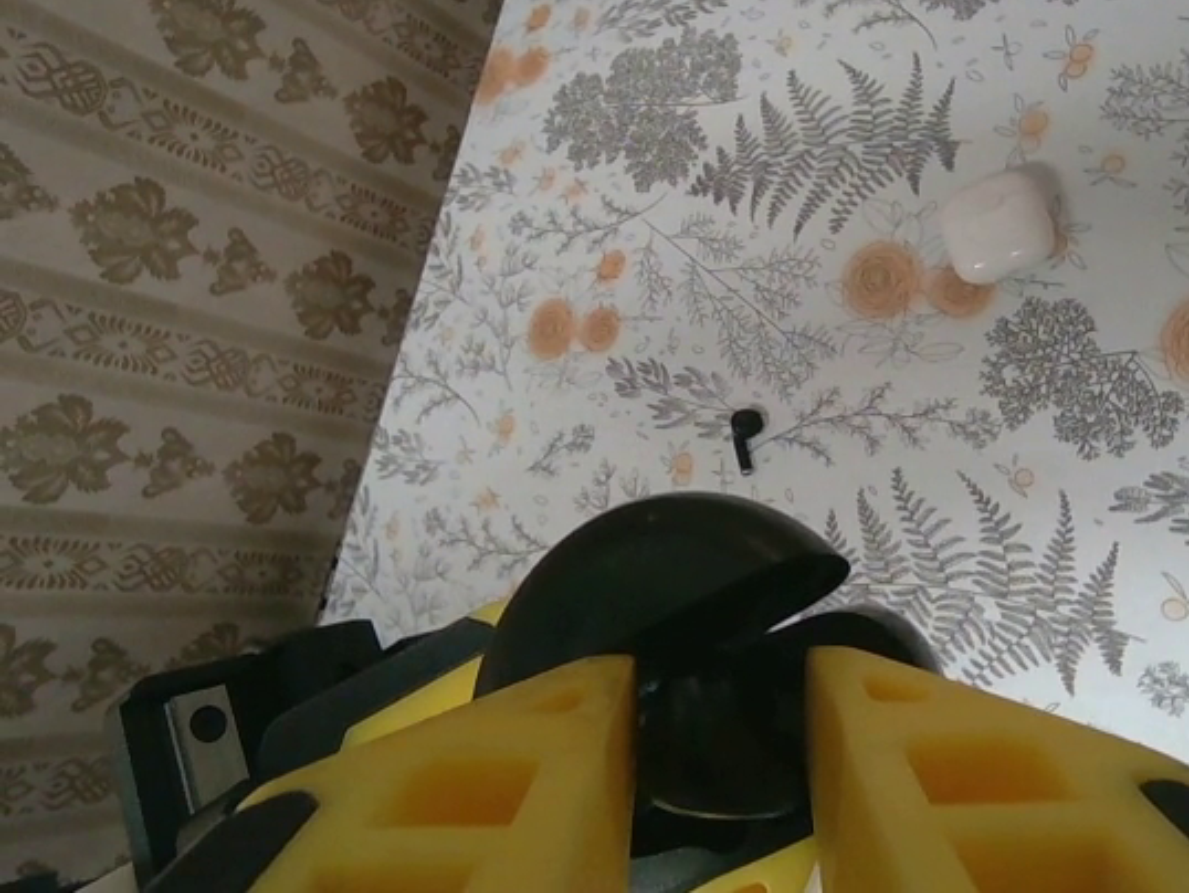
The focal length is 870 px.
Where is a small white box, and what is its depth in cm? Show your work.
Pixel: (1000, 230)
Endpoints: (946, 248), (1046, 206)
Span in pixels = sqrt((1046 - 946)^2 + (248 - 206)^2) = 108 px
Real span ≈ 4.5 cm
Depth = focal length * real span / span in pixels = 870 * 4.5 / 108 = 36.2 cm
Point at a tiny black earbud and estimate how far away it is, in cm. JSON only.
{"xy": [748, 423], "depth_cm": 43.6}
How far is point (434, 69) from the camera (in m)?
0.693
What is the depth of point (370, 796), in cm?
6.3
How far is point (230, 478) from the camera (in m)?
0.610
